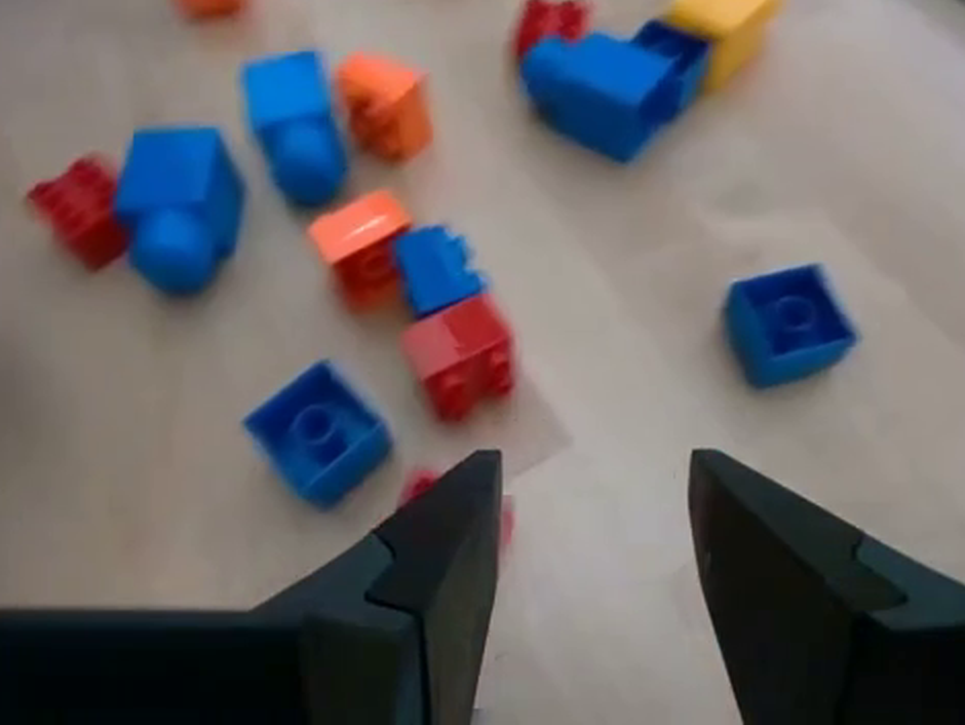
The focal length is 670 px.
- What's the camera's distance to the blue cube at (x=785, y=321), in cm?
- 22.6 cm.
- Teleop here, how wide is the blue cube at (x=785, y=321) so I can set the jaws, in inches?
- 1.4 in.
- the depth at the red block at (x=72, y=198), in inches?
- 9.8 in.
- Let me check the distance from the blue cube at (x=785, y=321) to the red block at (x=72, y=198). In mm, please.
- 264 mm.
